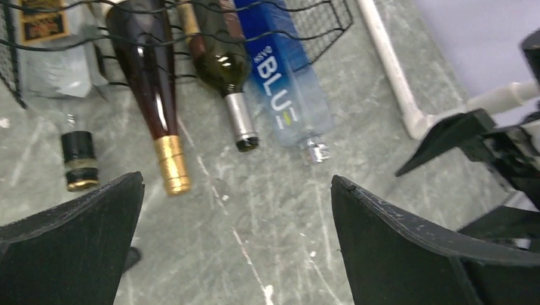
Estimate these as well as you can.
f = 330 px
Input: Let me know the depth of the spot at pixel (174, 104). Give it in cm. Leave out the unit.
Output: 36.4
Input: Which would the camera see as farther away: the spot at pixel (324, 256) or the spot at pixel (351, 218)?
Output: spot at pixel (324, 256)
Input: Okay, how far behind the spot at pixel (523, 132) does the spot at pixel (265, 250) sit in cm? Leave out the unit.
Output: 11.4
Input: camera to the spot at pixel (225, 50) distance pls
Give it in cm. Leave out the unit.
Output: 38.5
Input: Estimate depth: the spot at pixel (437, 147). Give it in cm. Leave out the unit.
Output: 35.4
